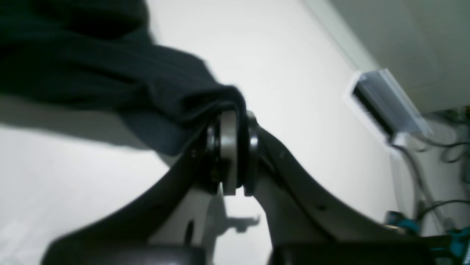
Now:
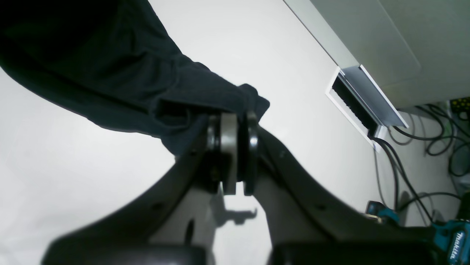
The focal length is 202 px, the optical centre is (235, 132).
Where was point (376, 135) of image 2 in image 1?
[394, 142]
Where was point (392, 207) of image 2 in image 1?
[410, 217]
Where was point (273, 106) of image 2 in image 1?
[292, 111]
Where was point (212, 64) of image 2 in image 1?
[231, 67]
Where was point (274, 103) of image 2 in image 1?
[293, 108]
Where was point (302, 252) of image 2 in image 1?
on the gripper
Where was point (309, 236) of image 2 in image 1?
on the gripper
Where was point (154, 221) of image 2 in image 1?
on the gripper
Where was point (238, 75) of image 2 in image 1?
[257, 78]
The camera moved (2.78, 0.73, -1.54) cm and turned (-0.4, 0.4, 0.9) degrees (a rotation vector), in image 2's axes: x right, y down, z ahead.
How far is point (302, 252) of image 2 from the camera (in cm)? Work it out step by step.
Same point in image 1: it moves with the camera, so can't triangulate
Estimated depth ≈ 3.7 cm
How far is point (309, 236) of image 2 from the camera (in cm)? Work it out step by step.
Same point in image 1: it moves with the camera, so can't triangulate
Estimated depth ≈ 5.5 cm
